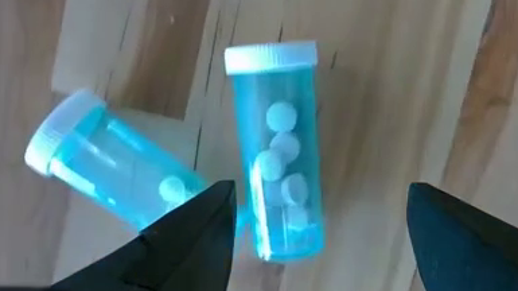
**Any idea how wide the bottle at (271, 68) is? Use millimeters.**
Around 24 mm, I'd say.

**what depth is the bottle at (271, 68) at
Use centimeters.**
About 13 cm from the camera.

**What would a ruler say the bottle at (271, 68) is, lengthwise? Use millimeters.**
I'd guess 67 mm.

